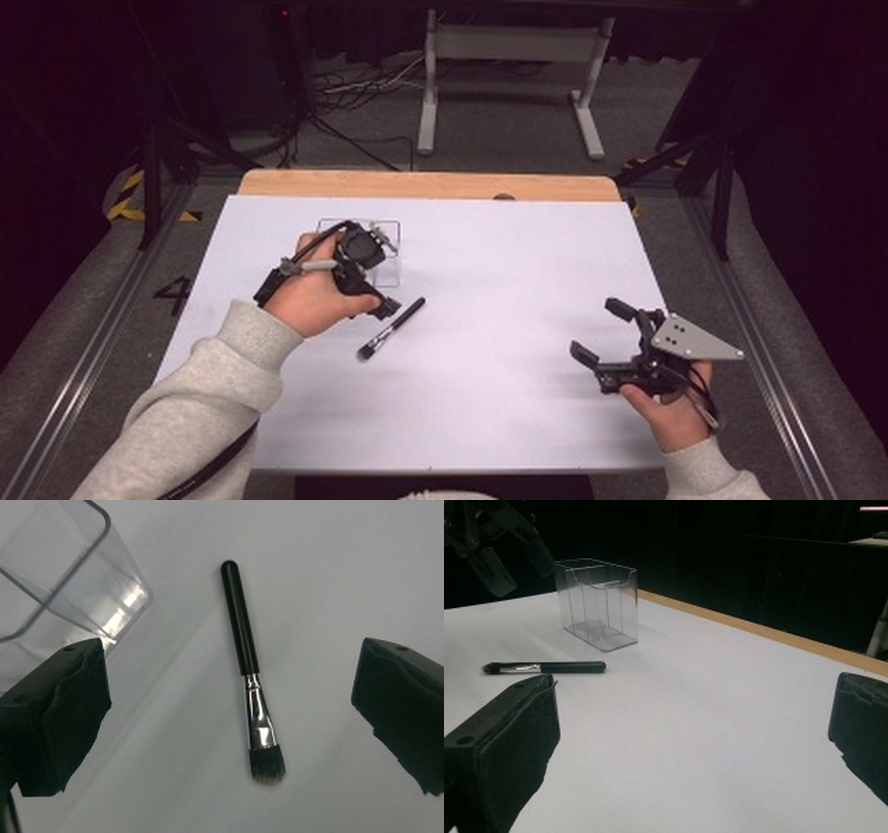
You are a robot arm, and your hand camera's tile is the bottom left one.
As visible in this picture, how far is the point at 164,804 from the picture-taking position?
18.8 cm

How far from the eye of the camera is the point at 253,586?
7.99 inches

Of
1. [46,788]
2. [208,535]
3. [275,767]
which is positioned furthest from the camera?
[208,535]

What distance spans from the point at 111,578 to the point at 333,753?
0.17 meters

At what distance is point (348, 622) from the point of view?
20.2 centimetres

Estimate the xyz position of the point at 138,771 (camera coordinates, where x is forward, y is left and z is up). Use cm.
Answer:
(19.0, 5.4, -6.7)

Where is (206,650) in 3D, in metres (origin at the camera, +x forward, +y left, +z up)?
(0.199, 0.011, 0.010)

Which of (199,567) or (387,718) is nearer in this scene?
(387,718)

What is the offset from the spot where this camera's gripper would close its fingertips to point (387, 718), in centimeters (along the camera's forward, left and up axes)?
(-2.4, -4.5, -1.9)

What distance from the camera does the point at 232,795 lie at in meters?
0.19

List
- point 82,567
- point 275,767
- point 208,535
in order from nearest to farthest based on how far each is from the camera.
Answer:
point 82,567 → point 275,767 → point 208,535

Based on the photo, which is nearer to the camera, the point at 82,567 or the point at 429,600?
the point at 82,567

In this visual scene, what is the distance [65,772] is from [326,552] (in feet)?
0.66

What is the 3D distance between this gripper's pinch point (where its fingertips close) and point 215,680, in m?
0.09

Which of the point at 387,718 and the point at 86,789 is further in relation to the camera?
the point at 86,789

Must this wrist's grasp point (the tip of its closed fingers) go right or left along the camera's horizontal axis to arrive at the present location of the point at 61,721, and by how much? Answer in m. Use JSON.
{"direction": "left", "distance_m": 0.039}

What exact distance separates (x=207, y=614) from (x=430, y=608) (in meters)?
0.15

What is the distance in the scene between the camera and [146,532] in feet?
0.67

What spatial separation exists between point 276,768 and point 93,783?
0.381 feet

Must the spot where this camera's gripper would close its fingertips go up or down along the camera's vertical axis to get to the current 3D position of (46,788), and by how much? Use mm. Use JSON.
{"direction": "down", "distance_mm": 33}

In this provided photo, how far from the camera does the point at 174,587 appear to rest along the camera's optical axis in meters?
0.20

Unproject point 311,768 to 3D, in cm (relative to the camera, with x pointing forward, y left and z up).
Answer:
(19.3, -5.7, -6.5)

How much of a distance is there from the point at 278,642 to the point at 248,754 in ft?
0.25

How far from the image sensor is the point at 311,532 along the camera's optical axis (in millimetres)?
207

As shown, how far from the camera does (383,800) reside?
19.1 centimetres

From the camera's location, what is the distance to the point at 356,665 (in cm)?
19.9

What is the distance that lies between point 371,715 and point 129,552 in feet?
0.60
